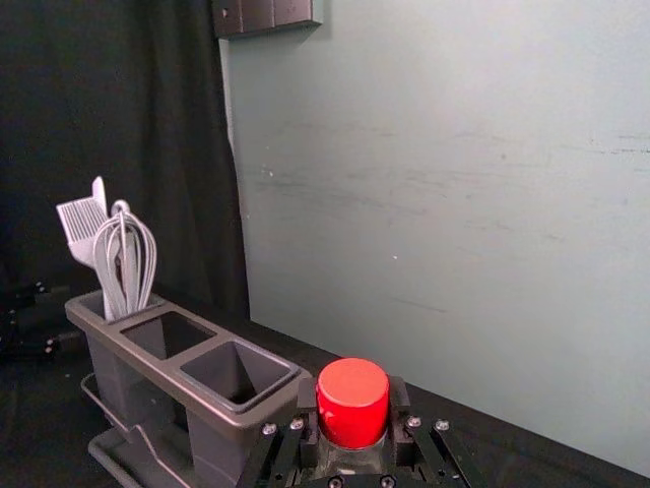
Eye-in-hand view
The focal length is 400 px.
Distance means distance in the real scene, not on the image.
From pixel (496, 138) to pixel (50, 241) it is 34 inches.
From pixel (126, 459) to pixel (275, 56) it is 30 inches.
From pixel (546, 135) to pixel (116, 131) it is 32 inches.
The scene depth at pixel (50, 241) is 32 inches.
